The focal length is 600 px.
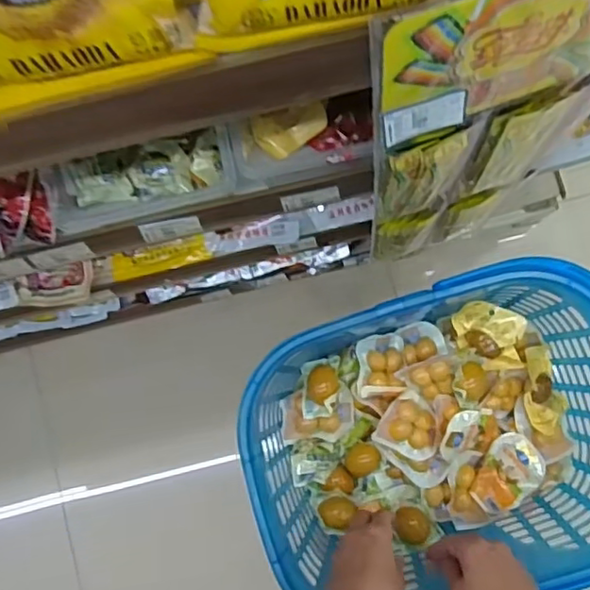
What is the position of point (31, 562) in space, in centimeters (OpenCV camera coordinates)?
(-74.1, 76.8, 179.8)

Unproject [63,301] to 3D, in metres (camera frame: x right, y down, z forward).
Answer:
(-0.314, 0.010, 0.867)

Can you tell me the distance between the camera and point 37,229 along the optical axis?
1.936 feet

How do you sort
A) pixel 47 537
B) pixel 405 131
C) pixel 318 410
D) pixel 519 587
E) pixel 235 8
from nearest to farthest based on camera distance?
1. pixel 235 8
2. pixel 405 131
3. pixel 519 587
4. pixel 318 410
5. pixel 47 537

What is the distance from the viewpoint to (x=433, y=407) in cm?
70.6

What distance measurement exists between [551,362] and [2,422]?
1.691 metres

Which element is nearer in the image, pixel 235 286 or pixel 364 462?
pixel 364 462

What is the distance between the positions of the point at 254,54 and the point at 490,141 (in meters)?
0.258

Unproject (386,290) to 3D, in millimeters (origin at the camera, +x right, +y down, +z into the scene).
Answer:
(210, -10, 1312)

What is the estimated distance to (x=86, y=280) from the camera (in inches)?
33.66

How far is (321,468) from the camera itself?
0.707 metres

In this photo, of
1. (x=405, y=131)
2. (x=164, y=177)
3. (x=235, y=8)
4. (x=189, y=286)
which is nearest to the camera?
(x=235, y=8)

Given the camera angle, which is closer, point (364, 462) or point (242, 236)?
point (364, 462)

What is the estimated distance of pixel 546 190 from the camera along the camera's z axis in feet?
3.533

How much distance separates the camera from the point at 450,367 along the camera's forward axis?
0.677 m

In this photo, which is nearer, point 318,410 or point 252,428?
point 252,428

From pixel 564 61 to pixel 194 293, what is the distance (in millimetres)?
810

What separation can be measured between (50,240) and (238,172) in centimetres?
20.1

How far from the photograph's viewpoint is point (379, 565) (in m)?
0.520

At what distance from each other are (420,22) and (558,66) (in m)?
0.152

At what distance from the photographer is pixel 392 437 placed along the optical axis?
0.692 m

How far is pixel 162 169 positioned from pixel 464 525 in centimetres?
52.5

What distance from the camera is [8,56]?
33.8 cm
